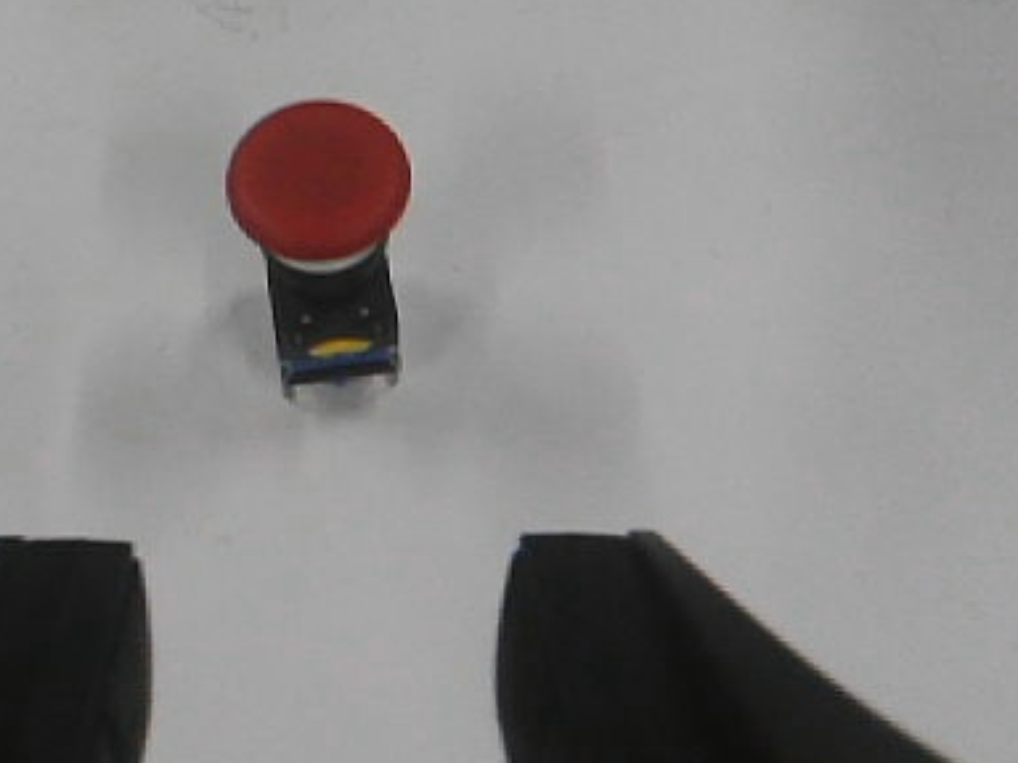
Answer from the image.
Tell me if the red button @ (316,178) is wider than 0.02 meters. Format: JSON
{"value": true}
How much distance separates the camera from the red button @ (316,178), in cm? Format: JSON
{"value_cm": 27.2}
